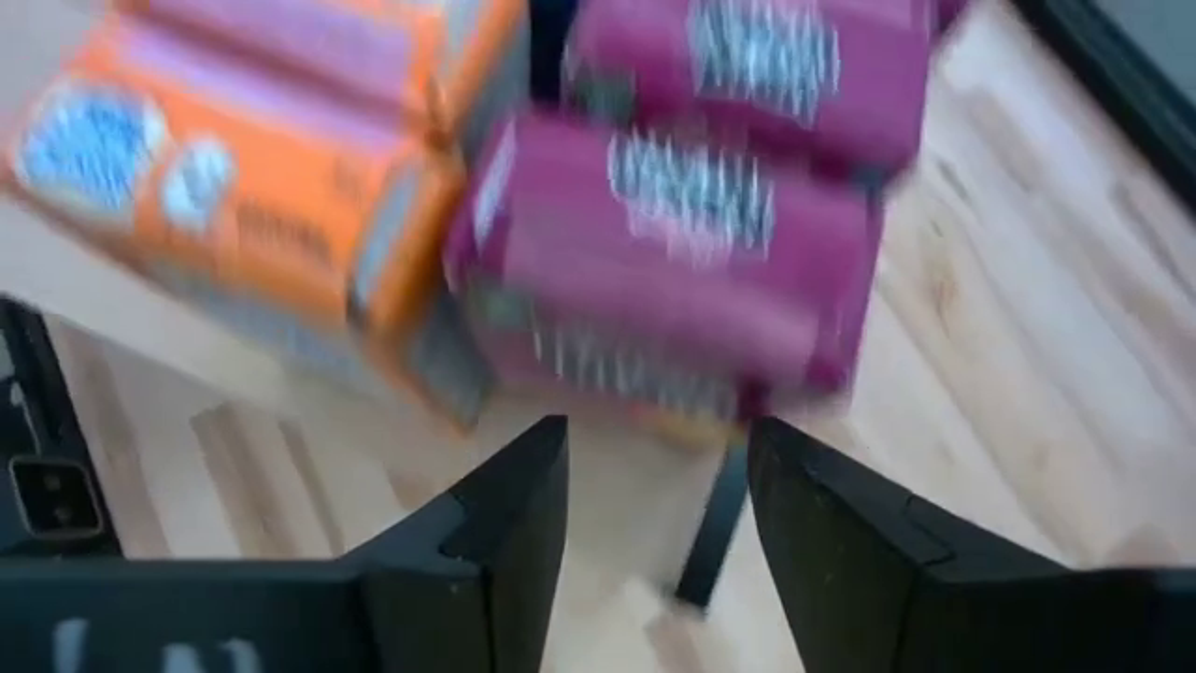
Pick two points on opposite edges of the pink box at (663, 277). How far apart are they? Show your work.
True span ≈ 7.3 cm
Endpoints: (451, 233), (862, 320)
Span in pixels = √((862 − 451)² + (320 − 233)²) = 420 px
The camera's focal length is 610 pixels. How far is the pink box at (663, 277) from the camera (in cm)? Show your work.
Depth = focal length × true span / span in pixels = 610 × 7.3 / 420 = 10.6 cm
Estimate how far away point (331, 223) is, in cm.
9.8
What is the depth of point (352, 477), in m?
0.347
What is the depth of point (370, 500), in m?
0.344
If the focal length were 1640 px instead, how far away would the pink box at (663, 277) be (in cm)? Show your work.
Depth = focal length × true span / span in pixels = 1640 × 7.3 / 420 = 28.5 cm
